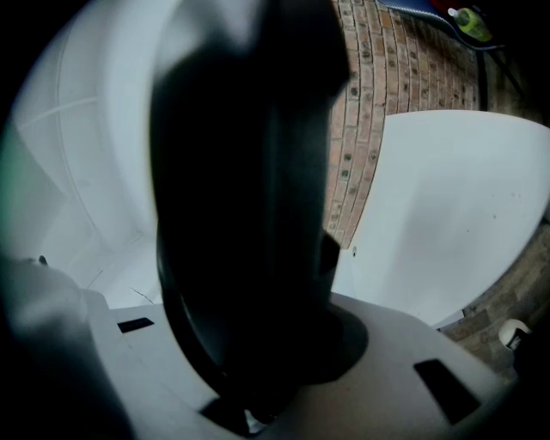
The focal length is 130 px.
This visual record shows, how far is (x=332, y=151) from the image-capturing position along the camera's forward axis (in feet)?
2.243

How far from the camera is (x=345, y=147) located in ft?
2.108

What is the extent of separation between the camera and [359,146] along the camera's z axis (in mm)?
612

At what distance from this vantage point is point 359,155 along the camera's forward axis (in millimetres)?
638

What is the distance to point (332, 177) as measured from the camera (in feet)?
2.500

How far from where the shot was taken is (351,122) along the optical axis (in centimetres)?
55.9

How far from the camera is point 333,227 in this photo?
0.946 meters

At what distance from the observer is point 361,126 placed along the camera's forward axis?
550 millimetres
